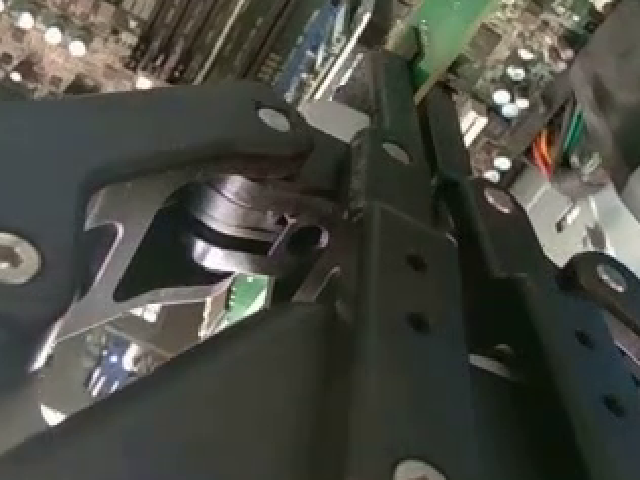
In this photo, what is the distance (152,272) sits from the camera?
0.362 feet

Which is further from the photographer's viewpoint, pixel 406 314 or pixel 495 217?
pixel 495 217

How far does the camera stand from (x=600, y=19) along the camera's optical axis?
34.2 cm

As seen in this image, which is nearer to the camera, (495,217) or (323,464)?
(323,464)

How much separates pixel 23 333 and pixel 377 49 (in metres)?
0.108

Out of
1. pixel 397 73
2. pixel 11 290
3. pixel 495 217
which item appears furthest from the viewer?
pixel 397 73

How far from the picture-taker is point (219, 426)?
2.94 inches

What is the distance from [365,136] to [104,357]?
0.238 metres

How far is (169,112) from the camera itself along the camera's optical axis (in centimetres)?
10.6

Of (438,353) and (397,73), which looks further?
(397,73)

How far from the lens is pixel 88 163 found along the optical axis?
91mm

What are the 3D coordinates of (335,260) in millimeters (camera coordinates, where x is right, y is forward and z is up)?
(2, 102, -2)

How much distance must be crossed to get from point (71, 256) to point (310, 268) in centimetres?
4.1

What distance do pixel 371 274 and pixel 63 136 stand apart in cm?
3.9

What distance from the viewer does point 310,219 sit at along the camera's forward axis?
118 mm

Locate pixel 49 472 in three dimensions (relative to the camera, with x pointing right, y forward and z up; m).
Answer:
(-0.021, 0.064, -0.018)

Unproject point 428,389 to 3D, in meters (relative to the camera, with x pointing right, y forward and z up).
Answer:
(0.010, 0.079, -0.014)

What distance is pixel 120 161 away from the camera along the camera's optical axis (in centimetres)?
9.4

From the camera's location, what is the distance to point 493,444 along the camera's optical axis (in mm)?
87

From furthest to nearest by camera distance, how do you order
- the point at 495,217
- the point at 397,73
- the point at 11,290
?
1. the point at 397,73
2. the point at 495,217
3. the point at 11,290

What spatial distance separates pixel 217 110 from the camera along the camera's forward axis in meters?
0.111

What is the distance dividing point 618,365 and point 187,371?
0.167 feet
